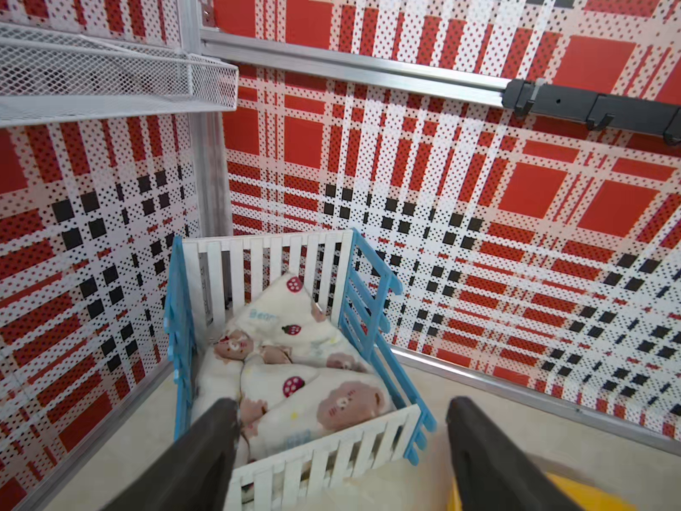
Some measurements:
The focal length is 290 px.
Along the gripper's forward direction, how far do the fingertips have left to the white pillow located at 281,305?
=> 33.2 centimeters
For the fingertips to meet the crib located at 326,456, what sideways, vertical and forward/back shift is required?
=> left: 1.6 centimeters / down: 25.2 centimeters / forward: 13.0 centimeters
Relative to my fingertips, how far to the side is the white pillow located at 281,305?
=> left: 9.8 centimeters
